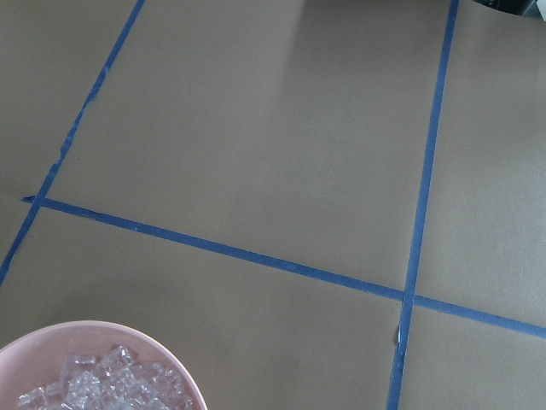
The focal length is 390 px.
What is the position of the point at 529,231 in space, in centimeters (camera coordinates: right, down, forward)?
(27.1, 2.9, 41.8)

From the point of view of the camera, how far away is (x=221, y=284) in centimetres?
39.7

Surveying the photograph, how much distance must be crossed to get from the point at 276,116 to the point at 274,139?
3.1 centimetres

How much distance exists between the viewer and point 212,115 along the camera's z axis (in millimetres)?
463

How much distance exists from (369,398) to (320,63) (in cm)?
37.7

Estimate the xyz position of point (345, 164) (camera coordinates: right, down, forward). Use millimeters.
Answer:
(81, -44, 443)

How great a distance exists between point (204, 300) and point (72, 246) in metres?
0.151

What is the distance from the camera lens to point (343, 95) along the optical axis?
474 millimetres

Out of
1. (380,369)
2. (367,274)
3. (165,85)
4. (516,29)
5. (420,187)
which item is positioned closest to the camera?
(380,369)

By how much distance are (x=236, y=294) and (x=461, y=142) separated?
1.000ft

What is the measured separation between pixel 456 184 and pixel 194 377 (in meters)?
0.337

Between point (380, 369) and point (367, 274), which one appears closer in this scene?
point (380, 369)

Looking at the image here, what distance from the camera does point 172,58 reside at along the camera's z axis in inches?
19.37

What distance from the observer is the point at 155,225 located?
16.46 inches

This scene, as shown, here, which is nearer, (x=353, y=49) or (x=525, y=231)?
(x=525, y=231)

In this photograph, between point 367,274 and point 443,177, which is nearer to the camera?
point 367,274

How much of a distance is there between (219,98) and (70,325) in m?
0.293

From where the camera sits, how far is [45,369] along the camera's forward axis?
0.330 meters

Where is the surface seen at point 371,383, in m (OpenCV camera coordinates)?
(0.091, 0.167, 0.368)

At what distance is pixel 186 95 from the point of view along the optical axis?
0.473 meters

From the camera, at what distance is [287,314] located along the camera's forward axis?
1.272 feet

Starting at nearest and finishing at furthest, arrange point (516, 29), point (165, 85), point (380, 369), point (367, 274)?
point (380, 369) → point (367, 274) → point (165, 85) → point (516, 29)

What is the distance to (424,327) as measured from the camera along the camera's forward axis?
1.261ft
